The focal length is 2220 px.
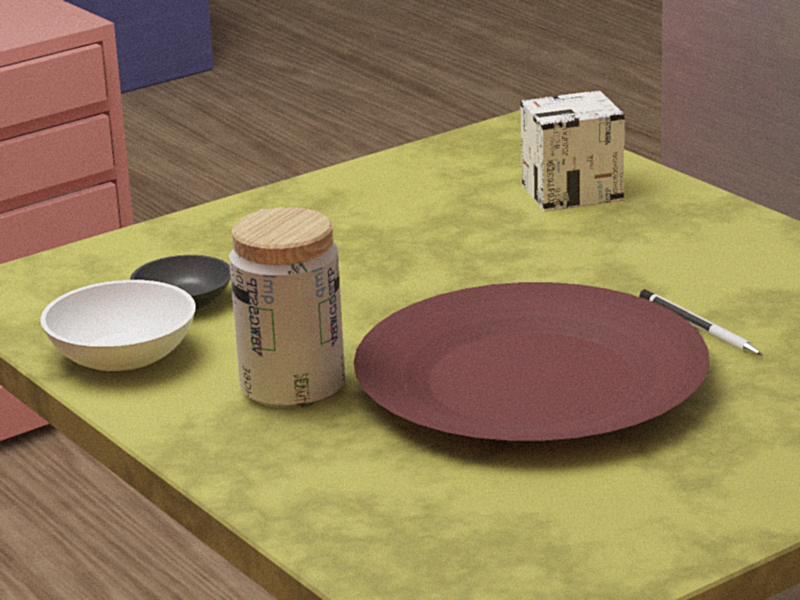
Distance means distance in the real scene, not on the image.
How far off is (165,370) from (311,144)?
2.18m

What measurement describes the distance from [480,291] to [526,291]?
34 millimetres

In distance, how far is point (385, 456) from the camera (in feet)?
4.79

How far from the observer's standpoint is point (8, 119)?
2.74 meters

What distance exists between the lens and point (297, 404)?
1.52 m

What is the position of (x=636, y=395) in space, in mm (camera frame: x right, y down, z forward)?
(160, 65, 1509)

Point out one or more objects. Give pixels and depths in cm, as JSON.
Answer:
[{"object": "box", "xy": [572, 150], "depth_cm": 180.7}, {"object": "jar", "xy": [287, 307], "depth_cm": 148.8}]

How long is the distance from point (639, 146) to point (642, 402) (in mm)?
2224

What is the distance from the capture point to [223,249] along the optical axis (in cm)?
178.0

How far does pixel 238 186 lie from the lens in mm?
3589

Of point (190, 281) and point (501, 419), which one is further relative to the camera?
point (190, 281)

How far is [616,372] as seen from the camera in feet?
5.08

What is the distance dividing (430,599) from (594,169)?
60.7cm

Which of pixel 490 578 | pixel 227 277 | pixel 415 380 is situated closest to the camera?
pixel 490 578

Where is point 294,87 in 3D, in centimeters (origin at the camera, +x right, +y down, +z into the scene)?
(-19.0, -38.3, 401.3)

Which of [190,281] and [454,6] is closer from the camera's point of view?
[190,281]

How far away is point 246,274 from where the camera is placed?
1487mm

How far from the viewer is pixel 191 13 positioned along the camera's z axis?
13.279 feet
